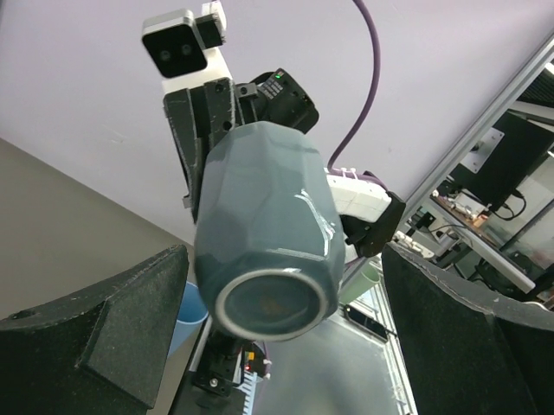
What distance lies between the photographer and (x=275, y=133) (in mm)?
198

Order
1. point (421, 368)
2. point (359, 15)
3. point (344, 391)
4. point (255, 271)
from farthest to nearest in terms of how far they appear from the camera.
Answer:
1. point (344, 391)
2. point (359, 15)
3. point (255, 271)
4. point (421, 368)

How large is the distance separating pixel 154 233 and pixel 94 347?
2.574ft

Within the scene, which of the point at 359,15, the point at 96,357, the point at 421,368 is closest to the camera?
the point at 96,357

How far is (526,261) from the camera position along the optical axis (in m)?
4.112

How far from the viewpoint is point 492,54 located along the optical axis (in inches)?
26.59

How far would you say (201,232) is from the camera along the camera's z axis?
154 mm

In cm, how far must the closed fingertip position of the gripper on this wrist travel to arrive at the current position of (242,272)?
2.6

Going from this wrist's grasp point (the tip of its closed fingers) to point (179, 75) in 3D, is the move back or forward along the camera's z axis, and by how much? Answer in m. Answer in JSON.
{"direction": "forward", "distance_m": 0.136}

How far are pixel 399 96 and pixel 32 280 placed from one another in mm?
772

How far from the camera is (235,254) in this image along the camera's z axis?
0.132 metres

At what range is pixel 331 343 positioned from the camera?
0.860m

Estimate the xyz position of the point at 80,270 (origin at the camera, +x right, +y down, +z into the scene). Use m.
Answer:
(-0.371, 0.115, 0.617)

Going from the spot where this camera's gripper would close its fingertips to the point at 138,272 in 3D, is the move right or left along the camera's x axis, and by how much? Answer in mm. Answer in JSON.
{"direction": "left", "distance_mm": 46}

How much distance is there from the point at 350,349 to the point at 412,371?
843 millimetres

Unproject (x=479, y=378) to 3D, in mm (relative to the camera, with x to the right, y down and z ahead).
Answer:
(44, 38, 74)

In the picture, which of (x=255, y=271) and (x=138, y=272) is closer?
(x=138, y=272)

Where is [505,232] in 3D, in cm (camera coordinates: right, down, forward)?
(279.8, 30.1, 417.2)

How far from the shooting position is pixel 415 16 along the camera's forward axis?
65.4 centimetres

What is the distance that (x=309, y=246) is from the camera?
0.445ft

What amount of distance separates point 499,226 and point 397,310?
4.820 meters

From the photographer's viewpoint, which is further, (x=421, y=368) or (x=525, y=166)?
(x=525, y=166)

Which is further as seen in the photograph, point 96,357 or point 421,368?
point 421,368

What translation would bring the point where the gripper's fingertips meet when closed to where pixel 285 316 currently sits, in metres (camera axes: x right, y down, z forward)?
(0.001, 0.029, 0.000)

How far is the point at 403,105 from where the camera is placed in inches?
28.65

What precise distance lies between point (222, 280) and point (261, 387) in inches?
23.34

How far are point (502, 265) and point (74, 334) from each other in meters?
0.997
